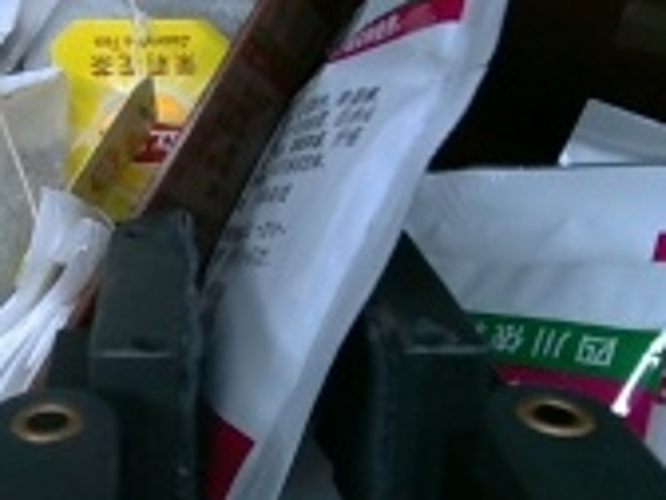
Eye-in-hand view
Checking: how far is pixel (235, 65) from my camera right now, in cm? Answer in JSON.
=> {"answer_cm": 10.7}
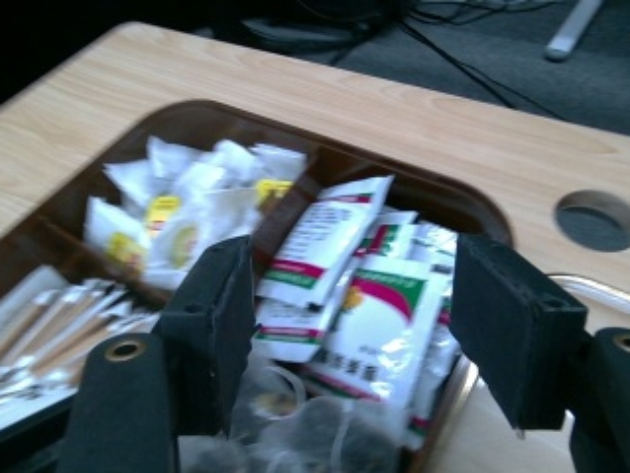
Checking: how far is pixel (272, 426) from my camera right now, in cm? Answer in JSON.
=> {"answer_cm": 17.2}
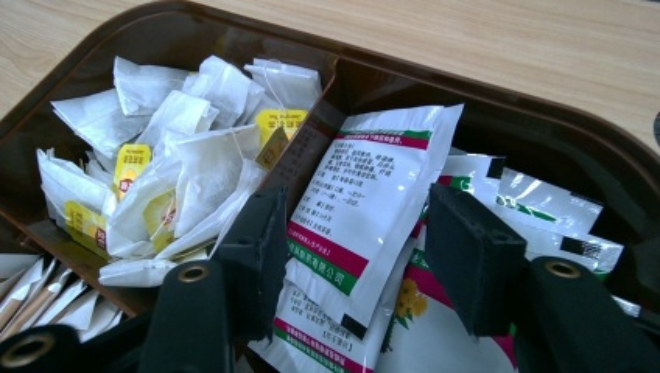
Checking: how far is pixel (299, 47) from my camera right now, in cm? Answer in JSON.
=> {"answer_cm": 14.8}
